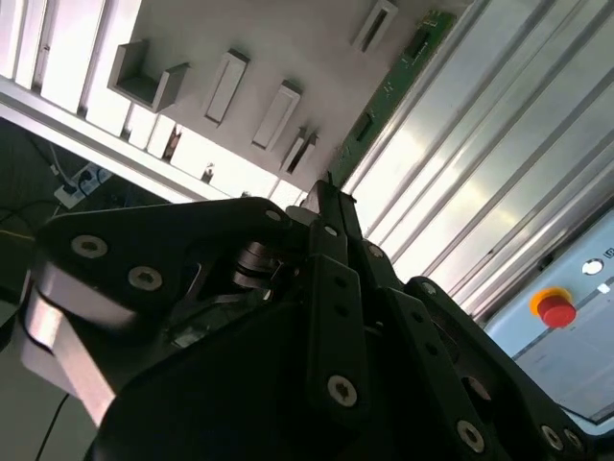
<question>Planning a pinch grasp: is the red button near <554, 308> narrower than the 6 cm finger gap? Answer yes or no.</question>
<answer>yes</answer>
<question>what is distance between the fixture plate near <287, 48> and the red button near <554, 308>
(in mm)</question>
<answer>322 mm</answer>
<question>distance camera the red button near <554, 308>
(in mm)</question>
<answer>341 mm</answer>
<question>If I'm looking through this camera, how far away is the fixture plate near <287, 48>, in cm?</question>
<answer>28.7 cm</answer>
